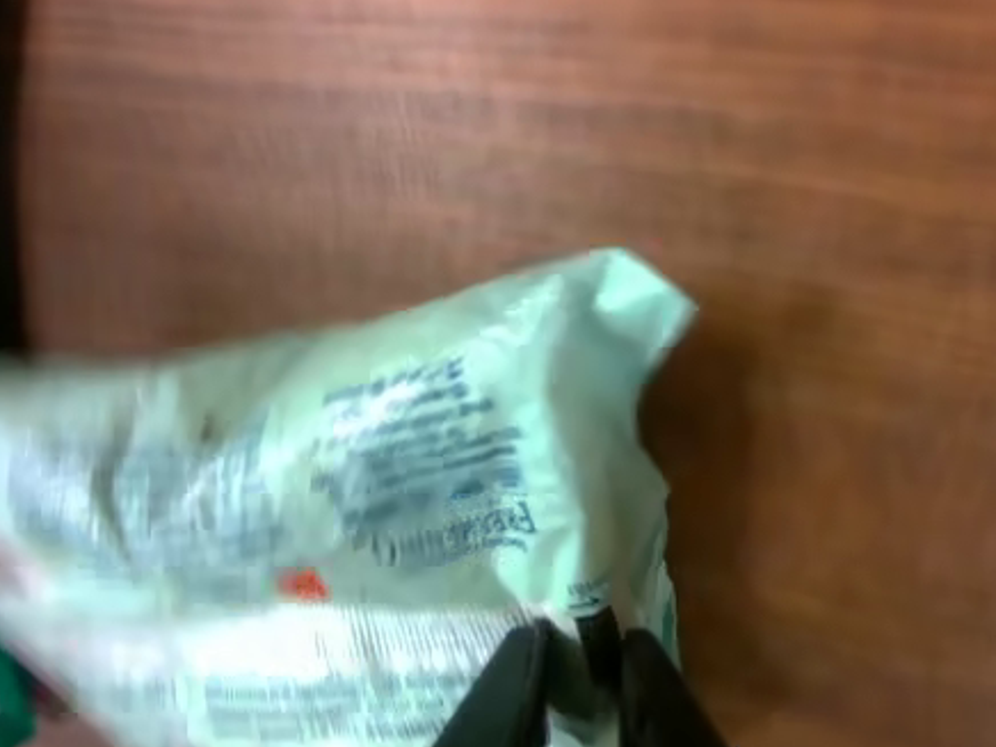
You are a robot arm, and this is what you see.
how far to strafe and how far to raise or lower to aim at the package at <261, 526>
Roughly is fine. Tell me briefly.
Roughly 5 centimeters left and 1 centimeter up.
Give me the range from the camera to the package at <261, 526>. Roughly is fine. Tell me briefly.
Roughly 11 centimeters.
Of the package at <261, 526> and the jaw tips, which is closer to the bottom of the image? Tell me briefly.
The jaw tips are closer to the bottom edge than the package at <261, 526>.
